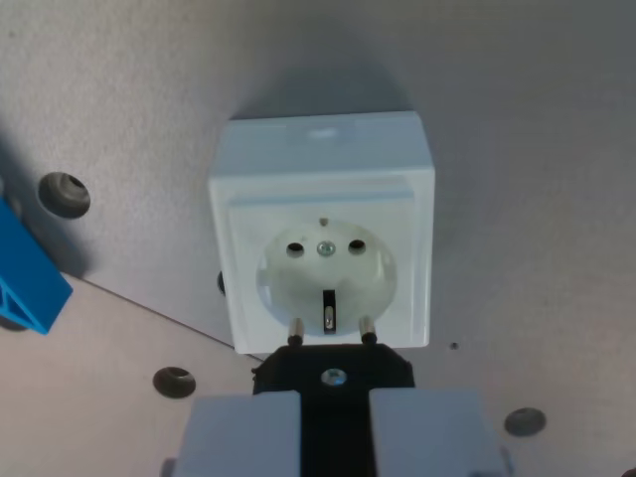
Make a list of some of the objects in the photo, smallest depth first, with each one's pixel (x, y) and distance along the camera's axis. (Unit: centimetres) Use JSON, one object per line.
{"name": "white power socket", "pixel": [326, 223], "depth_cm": 16.7}
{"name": "blue plastic part", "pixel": [33, 292], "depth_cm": 20.6}

